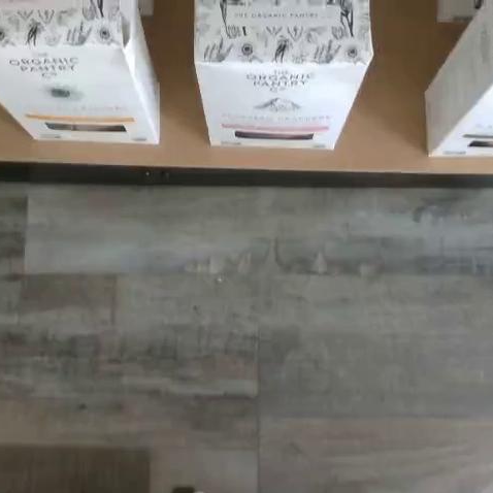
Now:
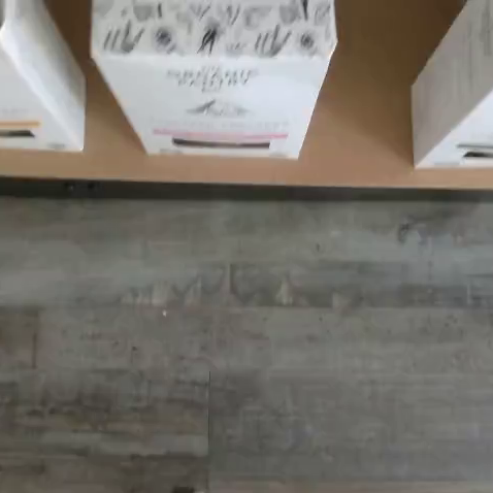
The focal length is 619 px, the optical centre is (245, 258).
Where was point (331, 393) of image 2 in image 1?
[359, 345]
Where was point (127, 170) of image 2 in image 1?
[194, 159]
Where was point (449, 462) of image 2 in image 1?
[458, 402]
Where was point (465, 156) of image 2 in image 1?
[470, 145]
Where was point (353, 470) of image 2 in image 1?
[378, 409]
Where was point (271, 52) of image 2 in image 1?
[326, 60]
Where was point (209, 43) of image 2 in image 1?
[281, 54]
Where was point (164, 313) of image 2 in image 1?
[219, 279]
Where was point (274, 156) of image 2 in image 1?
[315, 147]
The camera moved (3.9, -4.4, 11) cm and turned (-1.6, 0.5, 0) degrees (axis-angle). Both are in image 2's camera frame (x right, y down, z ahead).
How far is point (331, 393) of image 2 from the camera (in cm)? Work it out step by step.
Match in image 1: (359, 345)
Lens distortion: small
Without the rotation = (359, 345) rotated by (1.6, -0.5, 0) degrees = (353, 327)
Disparity in y = 327 − 393 = -66 px
Pixels from centre = 327 − 258 = 69 px
Depth = (focal length × move down − pixels from centre × move ahead) ÷ disparity = (619 × (-4.4) − 69 × 11) ÷ (-66) = (-2723.6 − 759) ÷ (-66) = -3482.6 ÷ (-66) = 52.8 cm
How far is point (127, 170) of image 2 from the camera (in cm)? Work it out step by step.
Match in image 1: (194, 159)
Lens distortion: small
Without the rotation = (194, 159) rotated by (1.6, -0.5, 0) degrees = (188, 141)
Disparity in x = 188 − 127 = 61 px
Pixels from centre = 188 − 245 = -57 px
Depth = (focal length × move right − pixels from centre × move ahead) ÷ disparity = (619 × 3.9 − (-57) × 11) ÷ 61 = (2414.1 − (-627)) ÷ 61 = 3041.1 ÷ 61 = 49.9 cm
